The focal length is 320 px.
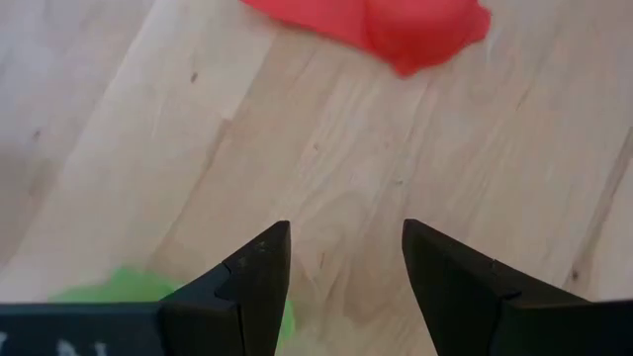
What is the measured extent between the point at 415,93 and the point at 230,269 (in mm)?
143

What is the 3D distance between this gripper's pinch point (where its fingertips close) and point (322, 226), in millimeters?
62

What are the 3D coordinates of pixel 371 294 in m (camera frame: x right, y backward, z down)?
(0.026, -0.161, 0.057)

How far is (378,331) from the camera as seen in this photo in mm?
158

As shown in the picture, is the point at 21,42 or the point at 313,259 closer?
the point at 313,259

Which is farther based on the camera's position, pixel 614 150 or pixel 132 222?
pixel 132 222

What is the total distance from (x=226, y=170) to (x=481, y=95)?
0.145 m

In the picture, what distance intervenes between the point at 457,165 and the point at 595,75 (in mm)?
82

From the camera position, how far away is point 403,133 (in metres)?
0.171

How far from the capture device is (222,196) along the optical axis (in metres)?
0.182

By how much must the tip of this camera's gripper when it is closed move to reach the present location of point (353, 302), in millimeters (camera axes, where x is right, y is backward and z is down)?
(7, -52, 42)

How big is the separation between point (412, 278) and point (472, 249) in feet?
0.076

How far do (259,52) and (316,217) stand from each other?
0.105 metres

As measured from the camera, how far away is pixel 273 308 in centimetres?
7.9

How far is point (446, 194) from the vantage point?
0.533 feet

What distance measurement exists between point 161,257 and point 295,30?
6.09 inches

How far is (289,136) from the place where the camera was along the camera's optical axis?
18.1cm

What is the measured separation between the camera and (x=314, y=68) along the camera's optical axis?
0.185 m

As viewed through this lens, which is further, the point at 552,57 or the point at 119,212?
the point at 119,212

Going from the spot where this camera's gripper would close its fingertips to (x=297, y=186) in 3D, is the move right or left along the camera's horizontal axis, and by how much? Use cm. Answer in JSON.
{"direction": "left", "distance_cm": 2.2}

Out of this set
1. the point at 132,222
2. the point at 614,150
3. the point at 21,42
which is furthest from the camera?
the point at 21,42

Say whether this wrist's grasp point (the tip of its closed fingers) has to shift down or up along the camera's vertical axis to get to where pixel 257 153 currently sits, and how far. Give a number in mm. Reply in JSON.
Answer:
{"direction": "up", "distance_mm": 34}

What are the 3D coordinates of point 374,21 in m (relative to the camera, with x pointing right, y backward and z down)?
(0.028, -0.162, -0.081)

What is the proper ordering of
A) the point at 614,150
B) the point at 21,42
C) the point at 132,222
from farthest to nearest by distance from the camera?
the point at 21,42 → the point at 132,222 → the point at 614,150

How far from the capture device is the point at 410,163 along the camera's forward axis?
16.8cm

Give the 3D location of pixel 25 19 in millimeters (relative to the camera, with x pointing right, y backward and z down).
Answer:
(-211, -228, -116)

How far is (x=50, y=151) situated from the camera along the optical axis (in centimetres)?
20.7
